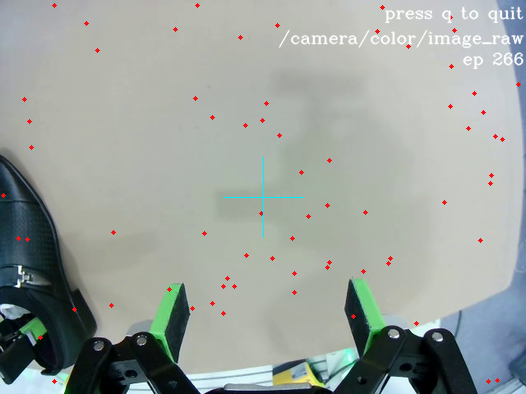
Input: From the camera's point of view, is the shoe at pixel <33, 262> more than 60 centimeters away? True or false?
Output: False.
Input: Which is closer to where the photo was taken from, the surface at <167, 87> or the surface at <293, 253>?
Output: surface at <167, 87>
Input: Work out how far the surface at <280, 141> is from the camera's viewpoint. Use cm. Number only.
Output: 27.7
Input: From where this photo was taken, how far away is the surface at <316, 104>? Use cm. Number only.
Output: 26.8
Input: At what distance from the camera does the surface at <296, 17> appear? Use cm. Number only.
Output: 24.5
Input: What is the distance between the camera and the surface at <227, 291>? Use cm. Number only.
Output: 31.8
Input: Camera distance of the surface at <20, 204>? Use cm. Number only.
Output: 25.4
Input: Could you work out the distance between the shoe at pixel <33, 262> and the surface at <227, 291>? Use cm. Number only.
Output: 22.1
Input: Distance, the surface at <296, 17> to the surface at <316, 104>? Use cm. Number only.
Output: 8.9
